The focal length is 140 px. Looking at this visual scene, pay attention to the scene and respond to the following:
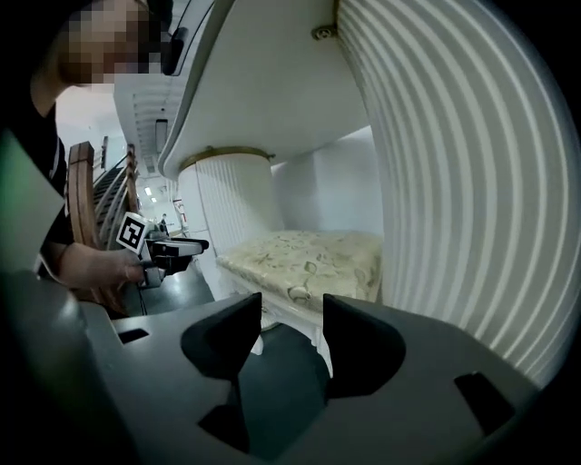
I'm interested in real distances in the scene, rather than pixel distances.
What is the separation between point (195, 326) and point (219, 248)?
41.1 centimetres

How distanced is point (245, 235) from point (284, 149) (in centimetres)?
36.4

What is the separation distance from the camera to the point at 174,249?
0.767 ft

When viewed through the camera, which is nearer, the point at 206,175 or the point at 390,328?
the point at 390,328

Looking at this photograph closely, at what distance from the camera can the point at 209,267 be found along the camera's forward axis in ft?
1.36

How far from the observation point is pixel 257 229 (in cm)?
47.7

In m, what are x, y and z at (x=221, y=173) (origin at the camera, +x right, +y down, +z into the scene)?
(-0.214, -0.171, 0.383)

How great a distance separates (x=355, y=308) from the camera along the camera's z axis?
6.8 cm

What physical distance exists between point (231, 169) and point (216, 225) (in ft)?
0.60

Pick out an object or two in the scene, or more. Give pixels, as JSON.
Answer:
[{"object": "wooden railing", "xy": [86, 196]}, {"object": "stool", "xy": [309, 260]}]

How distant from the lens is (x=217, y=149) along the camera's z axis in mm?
357

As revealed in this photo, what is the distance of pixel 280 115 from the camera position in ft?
0.93

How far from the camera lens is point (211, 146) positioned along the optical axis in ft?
1.11

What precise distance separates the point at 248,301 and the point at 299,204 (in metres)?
0.66

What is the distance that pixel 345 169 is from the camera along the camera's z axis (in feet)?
1.67

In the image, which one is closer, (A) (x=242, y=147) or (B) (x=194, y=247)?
(B) (x=194, y=247)

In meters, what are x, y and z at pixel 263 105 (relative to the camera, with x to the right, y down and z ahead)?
(-0.059, -0.265, 0.233)

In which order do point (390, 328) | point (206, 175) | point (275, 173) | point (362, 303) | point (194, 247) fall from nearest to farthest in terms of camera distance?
1. point (390, 328)
2. point (362, 303)
3. point (194, 247)
4. point (206, 175)
5. point (275, 173)
